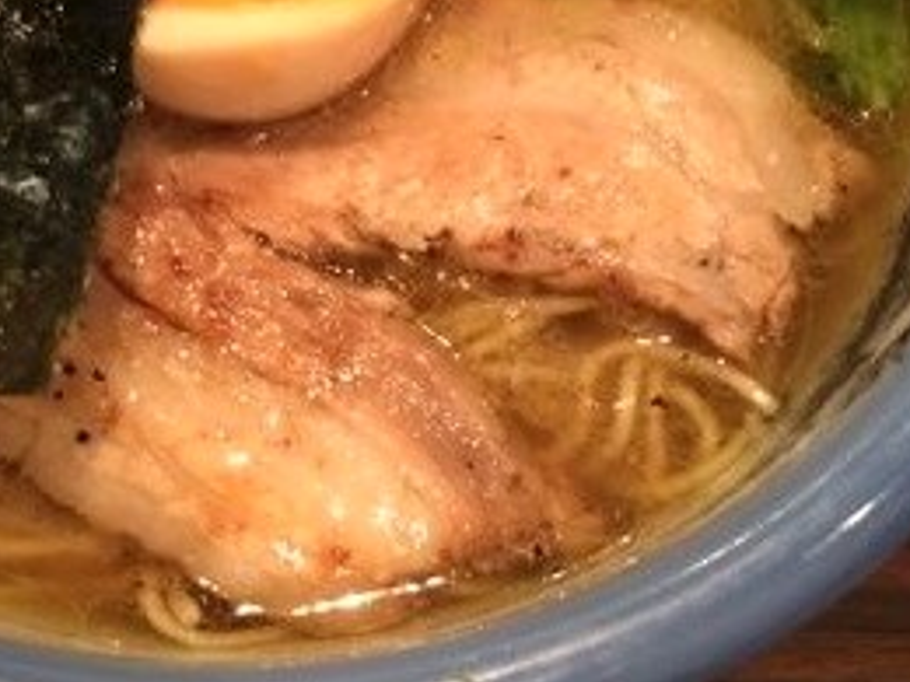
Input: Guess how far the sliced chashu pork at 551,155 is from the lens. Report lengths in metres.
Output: 0.380 meters.
